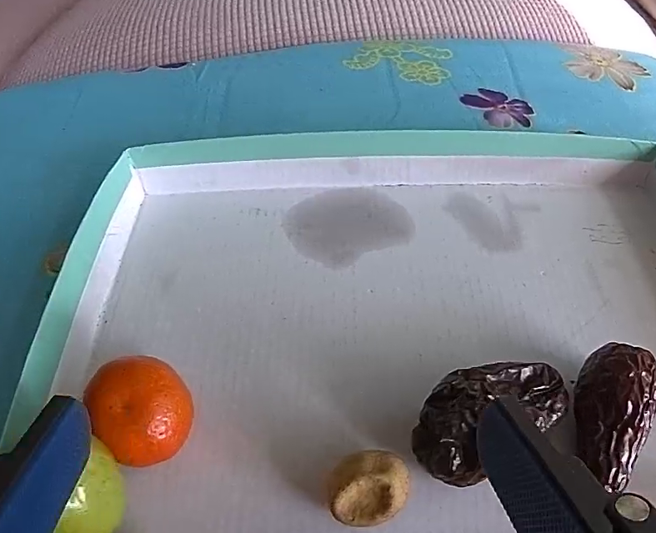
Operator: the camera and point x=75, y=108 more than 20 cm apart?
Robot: yes
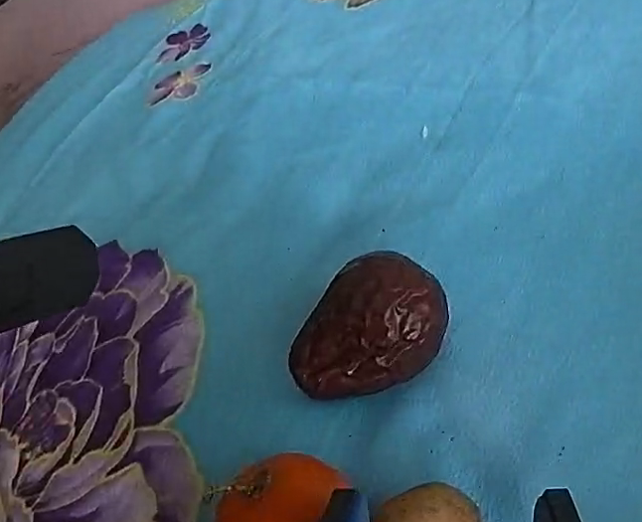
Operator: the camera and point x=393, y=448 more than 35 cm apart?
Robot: no
